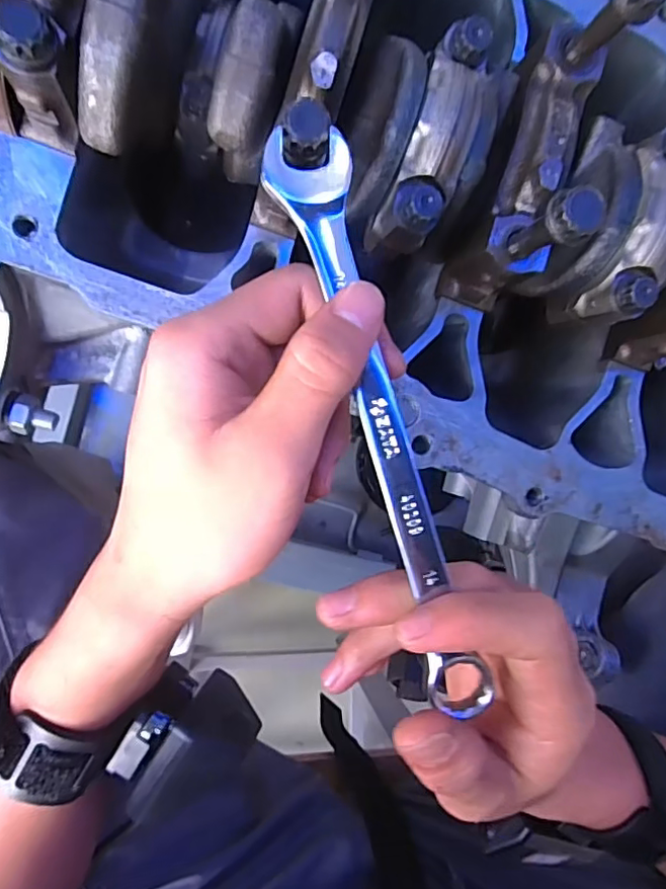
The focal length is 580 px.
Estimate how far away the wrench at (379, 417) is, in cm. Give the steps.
Edges: (282, 126), (442, 712)
Actual span across the line of sight ≈ 18.5 cm
Span in pixels = √((442 - 282)² + (712 - 126)²) = 607 px
Distance = focal length · actual span / span in pixels = 580 · 18.5 / 607 = 17.7 cm
